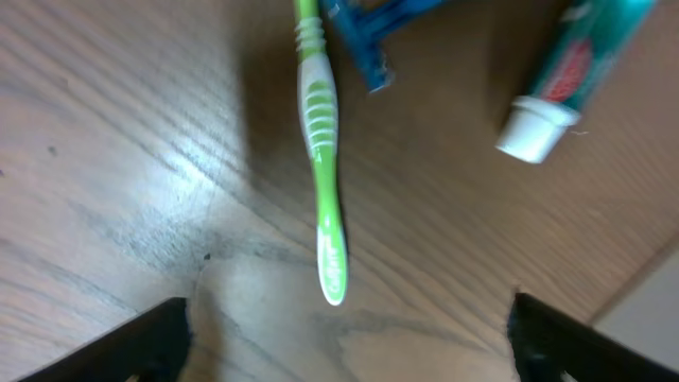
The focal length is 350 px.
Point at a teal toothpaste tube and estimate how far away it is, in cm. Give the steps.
Location: (599, 21)
Edges: (548, 56), (595, 87)
Size in pixels = √((595 − 548)² + (87 − 56)²) = 56 px
Real size ≈ 2.1 cm
Depth = focal length × real size ÷ size in pixels = 350 × 2.1 ÷ 56 = 13.1 cm
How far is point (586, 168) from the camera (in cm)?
16.9
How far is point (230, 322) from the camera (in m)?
0.176
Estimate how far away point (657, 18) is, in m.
0.146
